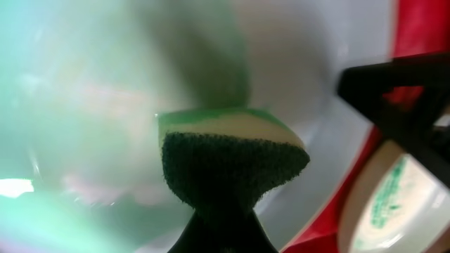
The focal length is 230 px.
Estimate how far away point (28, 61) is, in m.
0.07
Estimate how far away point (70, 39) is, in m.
0.07
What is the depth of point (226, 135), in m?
0.06
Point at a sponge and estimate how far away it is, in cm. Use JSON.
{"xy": [233, 154], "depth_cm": 6.1}
